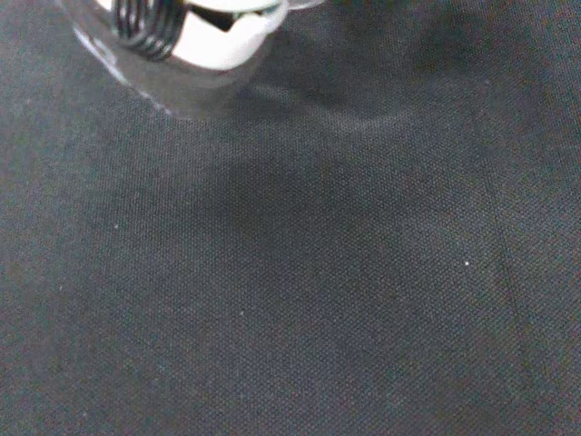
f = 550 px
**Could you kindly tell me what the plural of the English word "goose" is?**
Geese

**Which would the camera see as farther away: the point at (381, 81) or the point at (208, 384)?**
the point at (381, 81)

**Tell me if the cloth seen at (318, 272) is nearer to the camera than 9.1 centimetres. True or false?**
false

**Please compare the point at (479, 409) and the point at (458, 92) and say which is nearer to the camera.**
the point at (479, 409)

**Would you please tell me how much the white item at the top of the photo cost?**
I can't tell its price from a photo.

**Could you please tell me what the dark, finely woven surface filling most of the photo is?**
It looks like a dark fabric surface.

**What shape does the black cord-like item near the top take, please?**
Coiled, with several loops

